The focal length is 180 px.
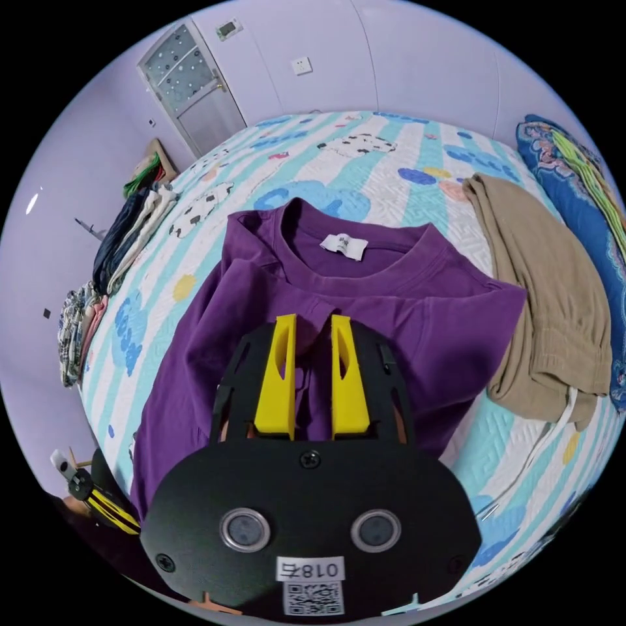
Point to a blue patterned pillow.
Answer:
[565, 194]

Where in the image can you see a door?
[190, 92]

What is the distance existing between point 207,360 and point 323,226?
21.8 cm

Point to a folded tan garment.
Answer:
(548, 294)

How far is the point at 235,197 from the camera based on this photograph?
1.114 feet

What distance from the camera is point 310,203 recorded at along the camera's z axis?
0.883 ft

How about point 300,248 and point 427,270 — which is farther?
point 300,248

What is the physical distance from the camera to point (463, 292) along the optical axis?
0.508 ft

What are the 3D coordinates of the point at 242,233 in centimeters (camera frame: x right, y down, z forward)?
(-10.1, -11.7, 22.3)

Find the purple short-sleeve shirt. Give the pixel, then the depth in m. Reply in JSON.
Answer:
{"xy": [418, 307], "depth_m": 0.161}

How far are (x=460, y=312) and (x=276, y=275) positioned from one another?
20.3 centimetres

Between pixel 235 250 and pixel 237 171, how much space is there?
1.366 feet

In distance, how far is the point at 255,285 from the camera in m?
0.181

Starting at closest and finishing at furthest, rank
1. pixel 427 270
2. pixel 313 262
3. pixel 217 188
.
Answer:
pixel 427 270 → pixel 313 262 → pixel 217 188

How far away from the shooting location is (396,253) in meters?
0.190

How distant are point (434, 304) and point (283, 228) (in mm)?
221

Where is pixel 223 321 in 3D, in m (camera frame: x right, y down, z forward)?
(-0.091, 0.003, 0.167)

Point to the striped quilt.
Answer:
(392,157)

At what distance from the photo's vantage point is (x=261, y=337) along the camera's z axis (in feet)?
0.320

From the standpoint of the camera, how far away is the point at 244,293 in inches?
6.90

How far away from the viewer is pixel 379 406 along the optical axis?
0.215ft
